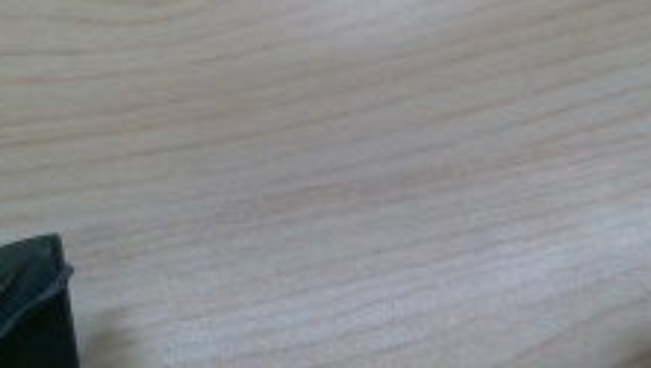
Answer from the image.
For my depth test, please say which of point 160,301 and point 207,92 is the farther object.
Point 207,92.
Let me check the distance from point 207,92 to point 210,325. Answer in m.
0.046m.
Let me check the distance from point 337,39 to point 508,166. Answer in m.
0.042m.
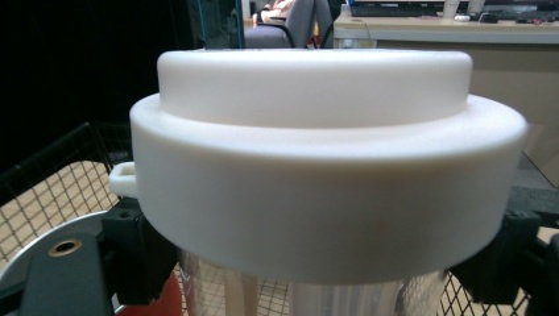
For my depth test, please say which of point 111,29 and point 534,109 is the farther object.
Point 534,109.
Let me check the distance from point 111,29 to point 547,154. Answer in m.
1.927m.
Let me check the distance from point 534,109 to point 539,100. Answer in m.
0.044m.
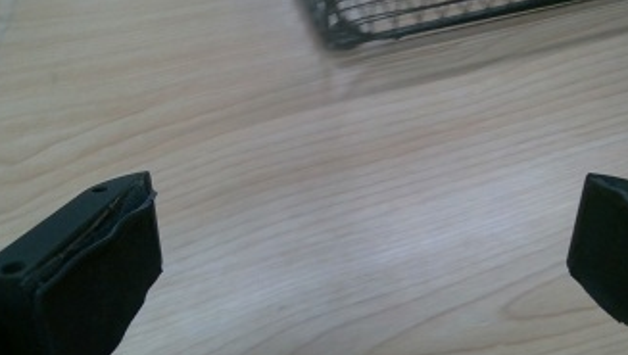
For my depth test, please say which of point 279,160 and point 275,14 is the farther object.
Point 275,14.
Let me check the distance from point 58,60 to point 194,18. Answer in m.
0.076m.
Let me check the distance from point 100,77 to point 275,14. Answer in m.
0.100m.
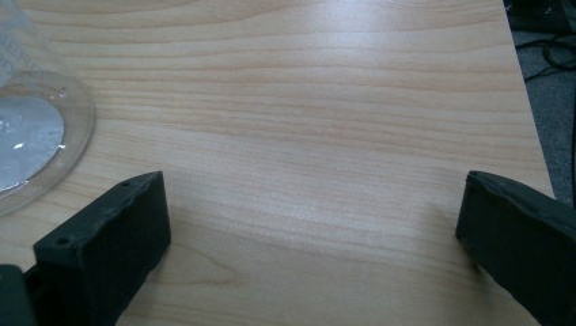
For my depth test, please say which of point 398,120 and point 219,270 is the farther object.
Point 398,120.
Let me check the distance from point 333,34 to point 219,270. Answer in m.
0.118m.
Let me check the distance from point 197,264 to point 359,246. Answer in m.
0.054m.
